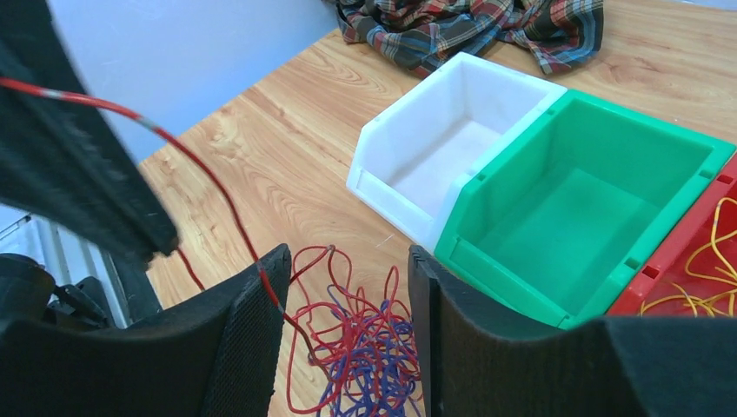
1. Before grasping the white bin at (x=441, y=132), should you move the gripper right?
Yes
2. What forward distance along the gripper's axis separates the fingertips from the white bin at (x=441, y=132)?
26 centimetres
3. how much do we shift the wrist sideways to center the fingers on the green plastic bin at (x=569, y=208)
19 centimetres right
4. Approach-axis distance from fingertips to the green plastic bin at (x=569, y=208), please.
14 centimetres
